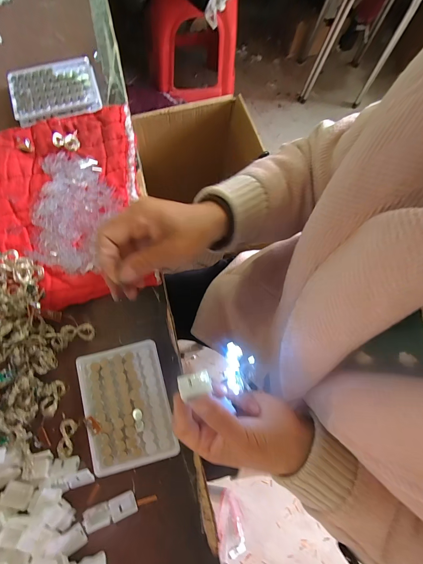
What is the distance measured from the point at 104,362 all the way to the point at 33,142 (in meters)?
0.349

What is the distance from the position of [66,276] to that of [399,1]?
189.1 centimetres

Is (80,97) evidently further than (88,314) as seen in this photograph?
Yes

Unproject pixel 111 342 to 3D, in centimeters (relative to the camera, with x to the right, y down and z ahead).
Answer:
(-13.1, 7.9, 30.9)

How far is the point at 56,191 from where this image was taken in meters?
0.366

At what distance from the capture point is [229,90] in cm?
137.8

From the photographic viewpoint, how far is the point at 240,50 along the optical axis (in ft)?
5.230

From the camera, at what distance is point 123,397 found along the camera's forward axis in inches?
10.78

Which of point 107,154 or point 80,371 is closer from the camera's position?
point 80,371

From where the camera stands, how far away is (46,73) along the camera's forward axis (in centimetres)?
43.4

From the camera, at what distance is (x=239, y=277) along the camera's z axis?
447mm

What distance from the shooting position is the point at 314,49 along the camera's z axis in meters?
1.613

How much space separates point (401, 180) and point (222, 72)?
1.378 metres

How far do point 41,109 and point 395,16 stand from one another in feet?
5.777

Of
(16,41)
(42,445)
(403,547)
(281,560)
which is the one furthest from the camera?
(281,560)

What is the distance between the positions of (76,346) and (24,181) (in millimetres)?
261

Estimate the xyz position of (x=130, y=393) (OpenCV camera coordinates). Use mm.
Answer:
(-96, 131, 275)

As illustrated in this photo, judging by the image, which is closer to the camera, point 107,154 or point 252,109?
point 107,154

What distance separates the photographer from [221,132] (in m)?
0.875

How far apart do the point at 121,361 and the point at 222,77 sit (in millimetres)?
1417

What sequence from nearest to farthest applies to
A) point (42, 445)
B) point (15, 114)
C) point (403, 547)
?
point (403, 547) < point (42, 445) < point (15, 114)

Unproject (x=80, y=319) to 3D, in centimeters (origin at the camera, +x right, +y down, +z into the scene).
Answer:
(-17.1, 5.1, 30.9)

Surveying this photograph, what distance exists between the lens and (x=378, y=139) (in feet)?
0.684
